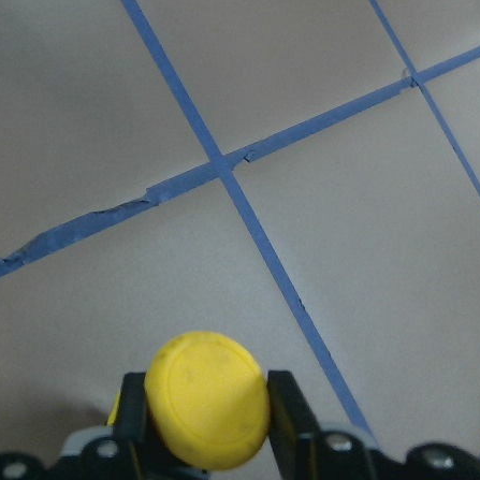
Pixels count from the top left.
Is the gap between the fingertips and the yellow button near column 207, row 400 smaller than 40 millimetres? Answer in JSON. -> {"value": true}
